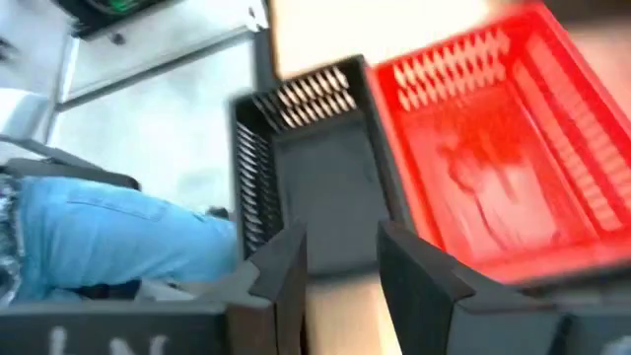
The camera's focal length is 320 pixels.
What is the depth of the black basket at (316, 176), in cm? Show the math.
True size ≈ 16.4 cm
Opposite edges: (285, 80), (337, 275)
Size in pixels = √((337 − 285)² + (275 − 80)²) = 202 px
Depth = focal length × true size ÷ size in pixels = 320 × 16.4 ÷ 202 = 26.0 cm
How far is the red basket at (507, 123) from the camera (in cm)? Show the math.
True size ≈ 18.0 cm
Opposite edges: (475, 30), (554, 276)
Size in pixels = √((554 − 475)² + (276 − 30)²) = 258 px
Depth = focal length × true size ÷ size in pixels = 320 × 18.0 ÷ 258 = 22.3 cm
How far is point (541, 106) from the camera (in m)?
0.231
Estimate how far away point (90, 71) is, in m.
1.797
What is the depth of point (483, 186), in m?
0.223
